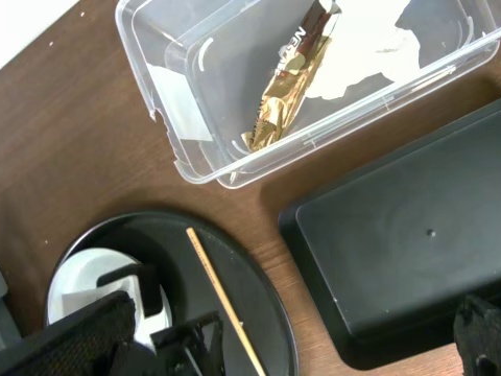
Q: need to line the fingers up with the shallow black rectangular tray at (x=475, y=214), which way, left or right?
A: right
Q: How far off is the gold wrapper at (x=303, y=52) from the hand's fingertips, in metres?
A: 0.258 metres
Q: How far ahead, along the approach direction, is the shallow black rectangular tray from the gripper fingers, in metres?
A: 0.222 metres
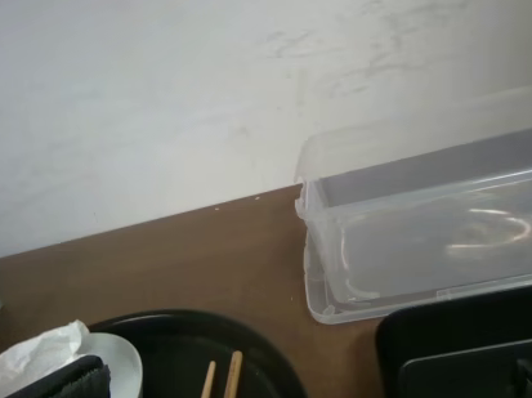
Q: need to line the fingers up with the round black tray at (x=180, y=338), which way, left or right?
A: left
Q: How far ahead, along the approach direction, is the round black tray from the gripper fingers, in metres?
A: 0.230 metres
